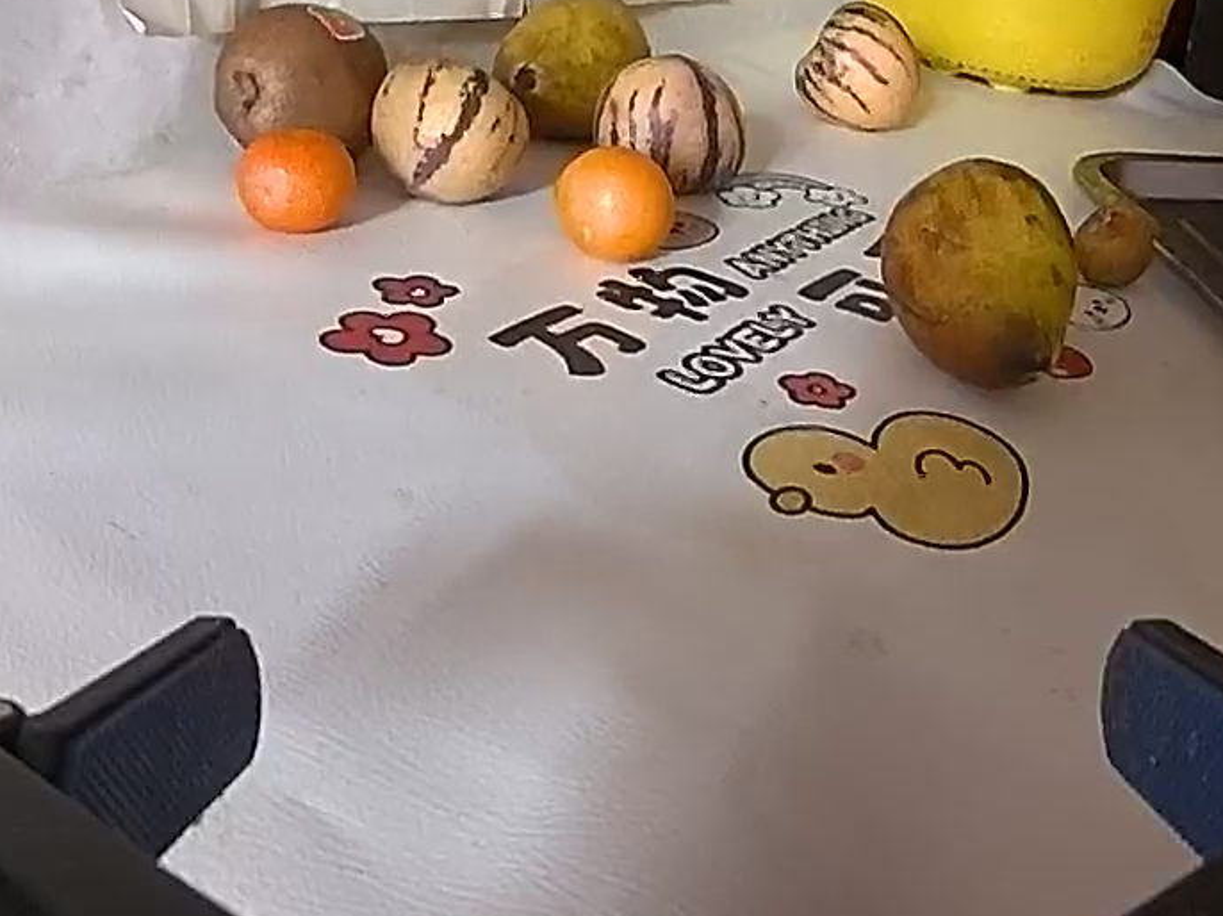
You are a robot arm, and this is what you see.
**Question:** Turn the photo upside down with a half-turn. Is the striped pepino melon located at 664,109 then to the left or right of the brown kiwi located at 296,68?
**Answer:** Left

**Question:** Does nudging the brown kiwi on its right side, as the camera sees it, move it closer or farther, relative to the orange located at 614,196?
**Answer:** Farther

